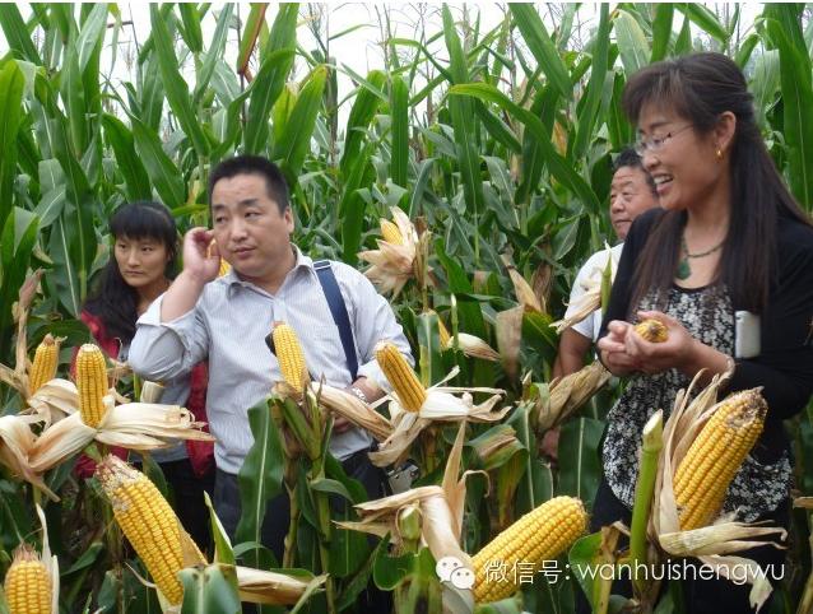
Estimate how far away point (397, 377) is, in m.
2.369
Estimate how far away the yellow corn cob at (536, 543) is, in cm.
187.8
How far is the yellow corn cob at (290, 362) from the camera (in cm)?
242.2
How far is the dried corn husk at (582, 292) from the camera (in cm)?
300.0
